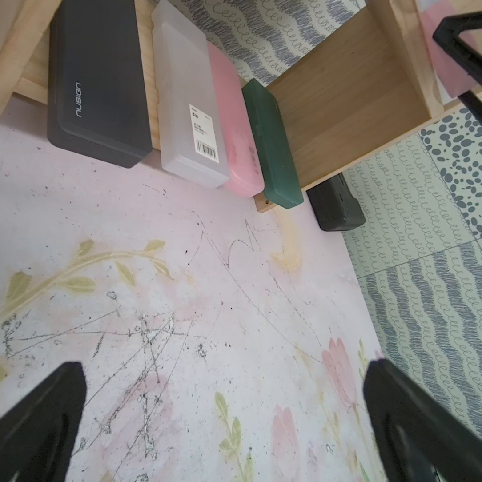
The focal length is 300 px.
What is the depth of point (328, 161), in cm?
44.4
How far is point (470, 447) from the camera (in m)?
0.061
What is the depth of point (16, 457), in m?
0.065
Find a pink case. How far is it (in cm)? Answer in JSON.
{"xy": [244, 164], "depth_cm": 35.5}
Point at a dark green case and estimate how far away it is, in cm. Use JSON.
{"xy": [282, 191], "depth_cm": 40.4}
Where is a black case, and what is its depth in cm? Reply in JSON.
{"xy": [98, 125], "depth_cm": 20.4}
